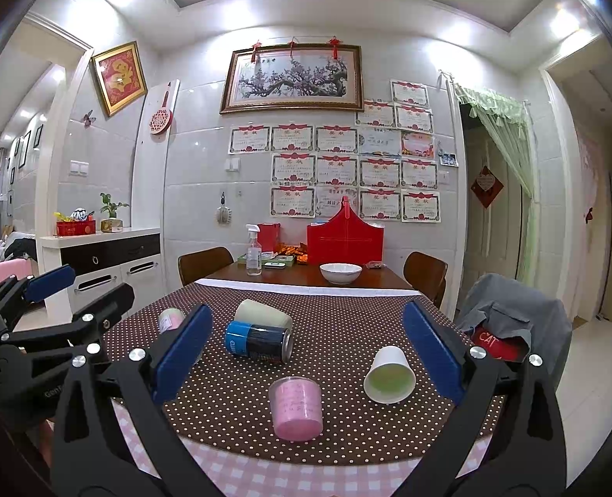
(1) I need to know: is point (x=389, y=280) over 0.7 m from the camera?
Solution: Yes.
(2) I need to know: is point (x=321, y=197) over 2 m from the camera?
Solution: No.
(3) I need to know: is point (x=266, y=268) over 0.6 m from the camera?
Solution: Yes.
(4) I need to know: is point (x=401, y=214) over 2 m from the camera?
Solution: No.
(5) I need to know: is point (x=436, y=226) over 2.6 m from the camera?
Solution: No.
